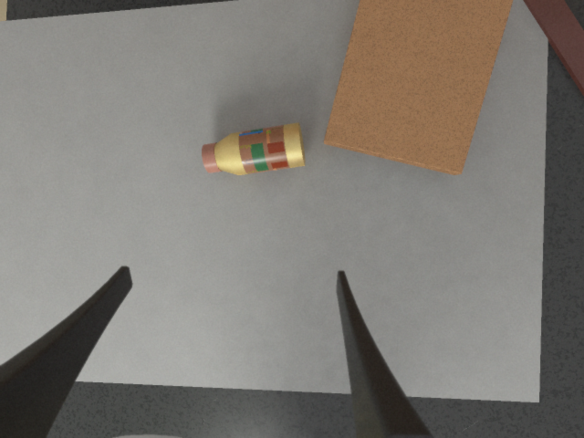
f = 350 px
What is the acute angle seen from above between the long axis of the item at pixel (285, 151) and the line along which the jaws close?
9°

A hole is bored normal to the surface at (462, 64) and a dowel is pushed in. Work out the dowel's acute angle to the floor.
90°

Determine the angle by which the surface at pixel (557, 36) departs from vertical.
89°

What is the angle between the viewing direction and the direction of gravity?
8°

